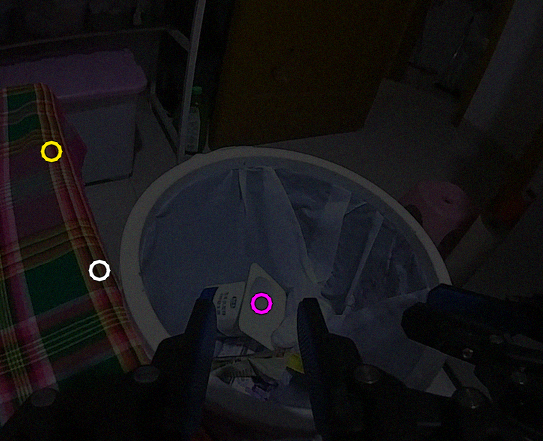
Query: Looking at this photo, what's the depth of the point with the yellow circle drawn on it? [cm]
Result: 25.6
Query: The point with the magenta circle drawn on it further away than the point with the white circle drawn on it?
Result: Yes.
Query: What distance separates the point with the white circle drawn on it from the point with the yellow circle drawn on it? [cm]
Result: 14.1
